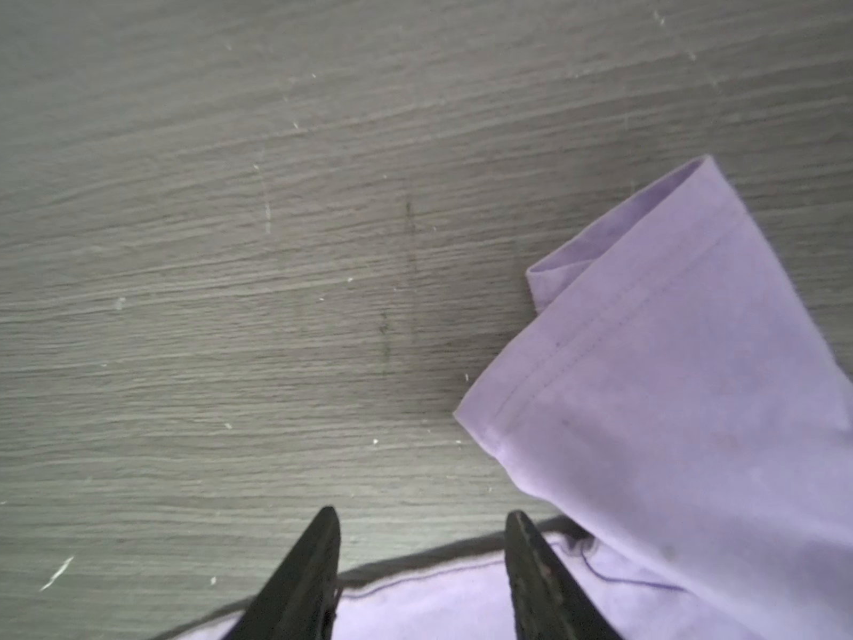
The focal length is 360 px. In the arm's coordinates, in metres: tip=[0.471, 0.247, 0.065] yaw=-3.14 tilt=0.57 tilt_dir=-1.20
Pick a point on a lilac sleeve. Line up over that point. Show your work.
Lilac sleeve: at (680, 388)
Where the gripper would land: (444, 469)
Offset right in the image ≈ 0.072 m
Offset up in the image ≈ 0.034 m
Image right, in the arm's axes = (cos(yaw), sin(yaw)) = (cos(-3.14), sin(-3.14)) = (-1.000, -0.002)
Image up, in the arm's axes = (-sin(yaw), cos(yaw)) = (0.002, -1.000)
Move = offset right × image right + offset up × image up = 0.072 × (-1.000, -0.002) + 0.034 × (0.002, -1.000) = (-0.072, -0.034) m
Target = tip + move = (0.471, 0.247) + (-0.072, -0.034) = (0.399, 0.213) m
Length of the move = √((-0.072)² + (-0.034)²) = 0.080 m
Lined up already (within 0.02 m)? 0.080 ≥ 0.02, so no
